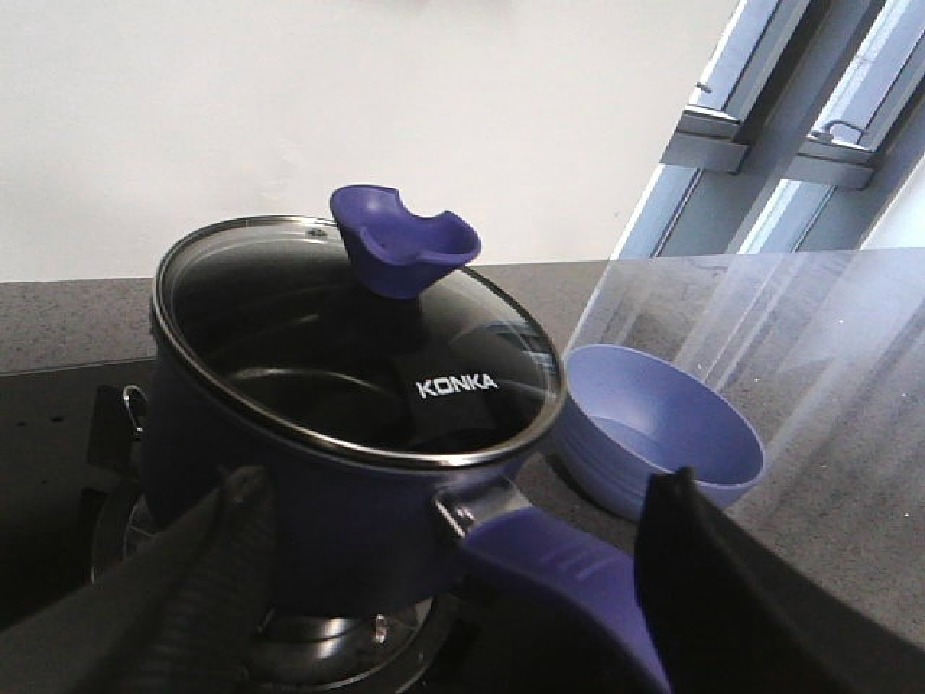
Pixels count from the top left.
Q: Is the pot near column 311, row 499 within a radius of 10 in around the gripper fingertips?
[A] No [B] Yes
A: B
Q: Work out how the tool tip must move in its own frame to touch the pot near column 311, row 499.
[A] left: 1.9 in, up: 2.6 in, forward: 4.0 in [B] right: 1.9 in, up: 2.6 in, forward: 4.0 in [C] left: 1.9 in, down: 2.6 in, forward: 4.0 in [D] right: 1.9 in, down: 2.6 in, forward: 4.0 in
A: C
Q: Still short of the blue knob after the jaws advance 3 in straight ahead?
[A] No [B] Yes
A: B
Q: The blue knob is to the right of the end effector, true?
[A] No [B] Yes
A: A
